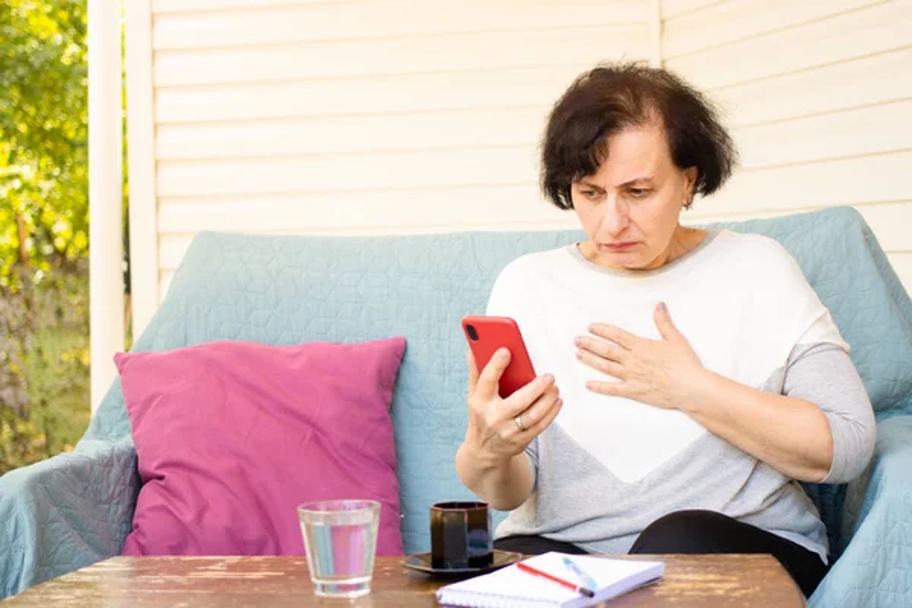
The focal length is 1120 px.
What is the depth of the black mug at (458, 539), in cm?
125.3
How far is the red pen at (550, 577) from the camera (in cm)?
113.0
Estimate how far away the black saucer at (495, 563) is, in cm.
128.0
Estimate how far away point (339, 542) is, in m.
1.158
